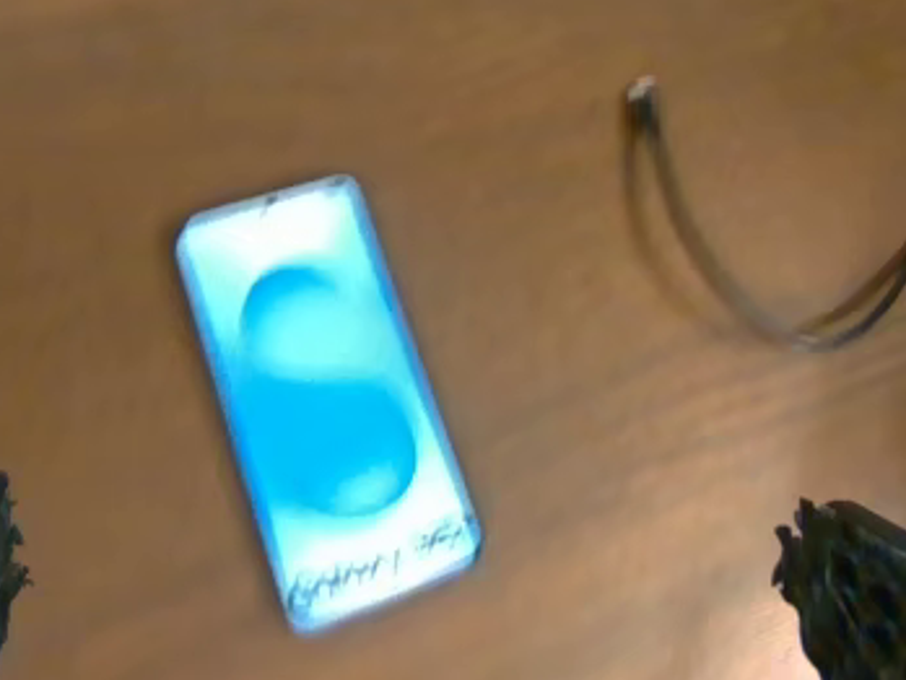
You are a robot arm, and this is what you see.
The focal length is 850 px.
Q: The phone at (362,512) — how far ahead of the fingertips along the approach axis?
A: around 16.5 centimetres
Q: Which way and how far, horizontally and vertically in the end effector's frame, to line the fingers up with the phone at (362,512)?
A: 2.2 centimetres left; 15.5 centimetres down
